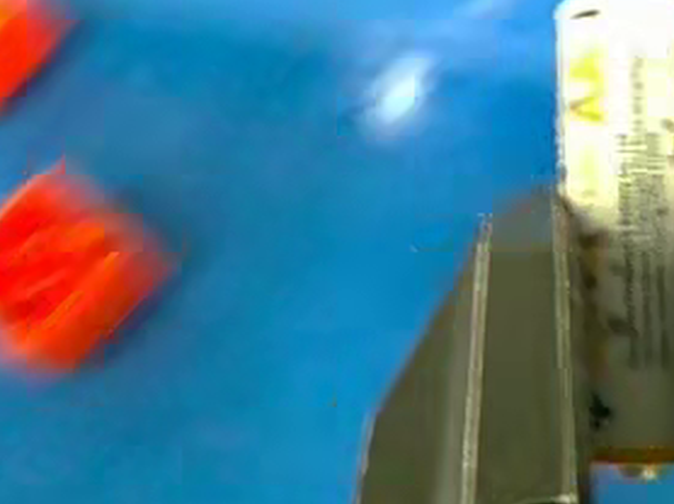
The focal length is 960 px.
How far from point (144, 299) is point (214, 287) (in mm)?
16

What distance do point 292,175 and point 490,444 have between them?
165mm

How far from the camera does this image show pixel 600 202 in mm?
88

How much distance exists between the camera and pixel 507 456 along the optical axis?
62 mm

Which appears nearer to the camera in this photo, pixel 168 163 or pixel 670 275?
pixel 670 275

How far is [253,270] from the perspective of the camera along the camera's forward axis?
8.58 inches

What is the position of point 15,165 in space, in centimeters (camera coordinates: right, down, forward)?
(-7.6, -2.1, 24.2)

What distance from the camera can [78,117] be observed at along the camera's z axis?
0.243 m

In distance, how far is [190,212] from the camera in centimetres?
22.6

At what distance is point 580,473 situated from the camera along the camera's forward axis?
6.1 cm

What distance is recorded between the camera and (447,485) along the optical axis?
6.3 cm

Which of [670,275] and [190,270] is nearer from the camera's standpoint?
[670,275]

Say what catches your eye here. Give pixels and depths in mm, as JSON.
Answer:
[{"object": "battery", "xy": [624, 192], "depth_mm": 87}]

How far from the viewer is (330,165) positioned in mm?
222

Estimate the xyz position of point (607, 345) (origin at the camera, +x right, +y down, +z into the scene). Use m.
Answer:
(0.024, 0.008, 0.084)

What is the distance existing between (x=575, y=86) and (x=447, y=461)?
0.046 meters

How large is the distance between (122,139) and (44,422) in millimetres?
67
